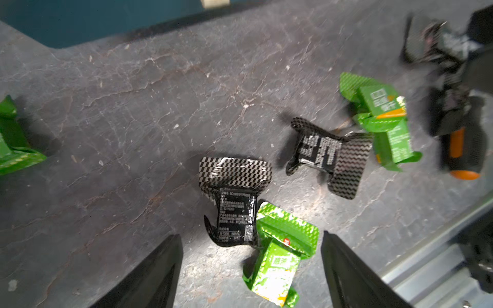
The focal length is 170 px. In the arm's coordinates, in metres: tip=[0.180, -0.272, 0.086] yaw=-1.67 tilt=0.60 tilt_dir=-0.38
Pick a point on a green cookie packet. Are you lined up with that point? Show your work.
Green cookie packet: at (379, 103)
Where the gripper would land if lowered straight down: (236, 218)
Gap right in the picture ~ 0.143 m
Gap up in the picture ~ 0.101 m
Picture right, in the arm's axes = (cos(yaw), sin(yaw)) = (cos(-1.67), sin(-1.67)) = (-0.099, -0.995)
Picture up, in the arm's axes = (-sin(yaw), cos(yaw)) = (0.995, -0.099)
Move = gap right * picture right + gap up * picture up = 0.143 * (-0.099, -0.995) + 0.101 * (0.995, -0.099) = (0.086, -0.152) m
New position = tip + move = (0.180, -0.272) + (0.086, -0.152) = (0.266, -0.424) m
Distance to move = sqrt(0.086**2 + (-0.152)**2) = 0.175 m
Lined up (within 0.02 m)? 0.175 >= 0.02, so no
